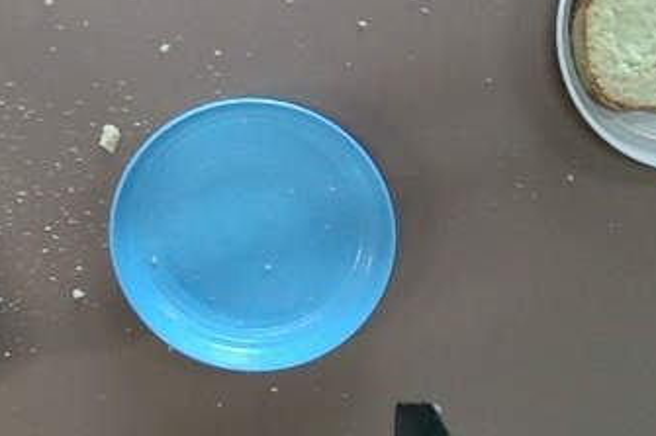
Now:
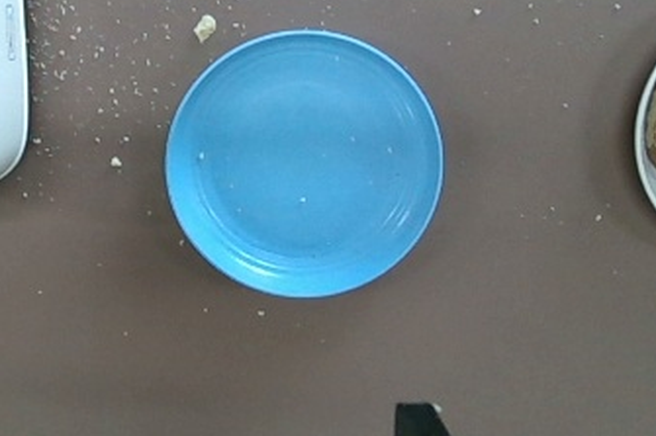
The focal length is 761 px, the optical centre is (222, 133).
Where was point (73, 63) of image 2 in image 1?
[2, 216]
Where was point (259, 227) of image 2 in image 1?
[237, 308]
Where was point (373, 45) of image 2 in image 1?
[276, 94]
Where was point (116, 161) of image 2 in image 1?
[78, 292]
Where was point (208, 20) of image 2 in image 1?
[109, 129]
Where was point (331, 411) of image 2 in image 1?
out of view
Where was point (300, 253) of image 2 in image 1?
[287, 318]
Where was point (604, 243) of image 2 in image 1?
[587, 200]
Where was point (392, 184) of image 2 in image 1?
[348, 220]
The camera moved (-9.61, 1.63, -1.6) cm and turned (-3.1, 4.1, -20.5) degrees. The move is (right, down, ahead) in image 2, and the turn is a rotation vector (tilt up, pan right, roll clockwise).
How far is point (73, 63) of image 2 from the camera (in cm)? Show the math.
In image 1: (2, 216)
Lens distortion: small
Corrected for the turn = (2, 216) rotated by (3.1, -4.1, 20.5) degrees = (-65, 83)
Parallax in x = -65 - 73 = -138 px
Pixels from centre = -65 - 222 = -287 px
Depth = (focal length * move right - pixels from centre * move ahead) / parallax = (761 * (-9.61) - (-287) * (-1.6)) / (-138) = (-7313.21 - 459.2) / (-138) = -7772.41 / (-138) = 56.3 cm
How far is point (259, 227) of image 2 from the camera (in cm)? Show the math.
In image 1: (237, 308)
Lens distortion: small
Corrected for the turn = (237, 308) rotated by (3.1, -4.1, 20.5) degrees = (129, 251)
Parallax in x = 129 - 259 = -130 px
Pixels from centre = 129 - 222 = -93 px
Depth = (focal length * move right - pixels from centre * move ahead) / parallax = (761 * (-9.61) - (-93) * (-1.6)) / (-130) = (-7313.21 - 148.8) / (-130) = -7462.01 / (-130) = 57.4 cm
